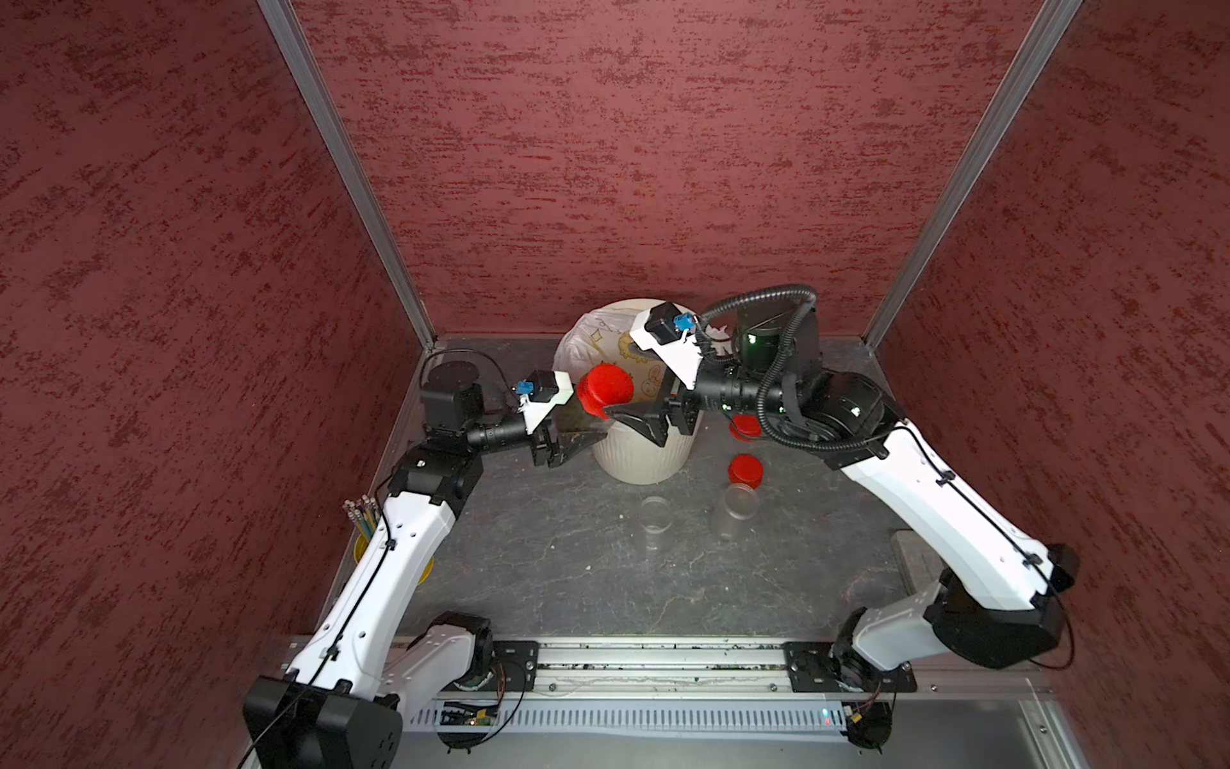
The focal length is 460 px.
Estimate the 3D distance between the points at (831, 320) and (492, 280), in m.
0.882
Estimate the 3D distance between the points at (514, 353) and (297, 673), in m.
0.885
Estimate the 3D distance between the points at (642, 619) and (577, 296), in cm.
74.0
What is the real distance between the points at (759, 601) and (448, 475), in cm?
60.6
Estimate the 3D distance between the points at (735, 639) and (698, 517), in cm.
22.1
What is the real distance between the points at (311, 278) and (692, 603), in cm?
88.4
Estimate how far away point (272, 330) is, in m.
0.723
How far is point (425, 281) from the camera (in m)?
1.133
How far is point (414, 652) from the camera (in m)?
0.561
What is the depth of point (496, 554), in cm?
87.5
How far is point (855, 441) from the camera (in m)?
0.409
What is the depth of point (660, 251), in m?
1.058
